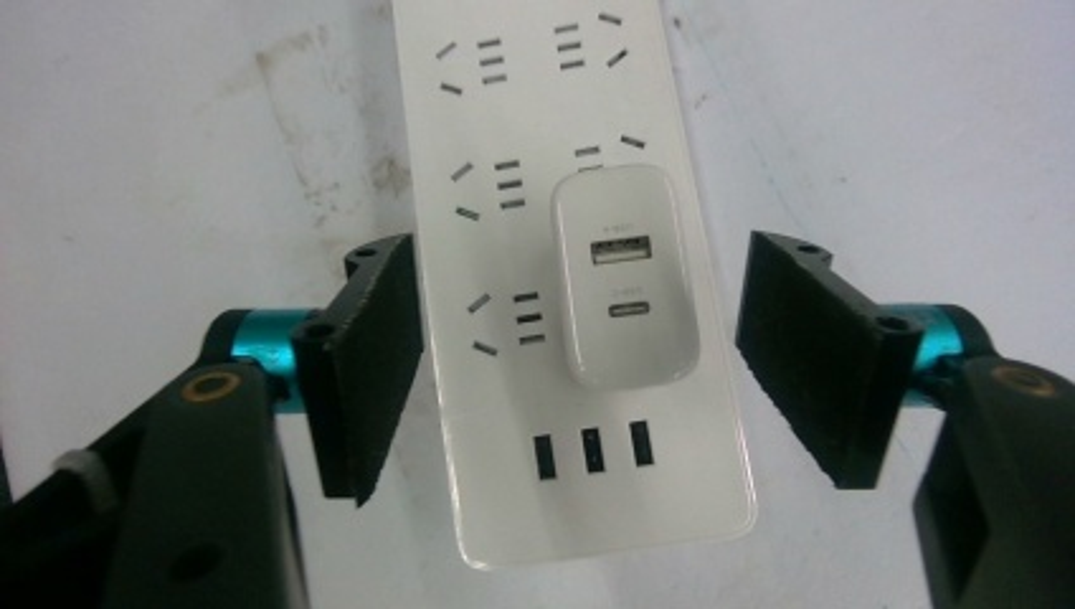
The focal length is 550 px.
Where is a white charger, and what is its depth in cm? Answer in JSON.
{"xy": [624, 277], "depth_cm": 11.3}
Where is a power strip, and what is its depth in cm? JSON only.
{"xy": [508, 115], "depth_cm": 17.2}
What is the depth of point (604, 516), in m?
0.153
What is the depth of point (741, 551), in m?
0.175
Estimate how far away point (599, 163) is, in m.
0.167
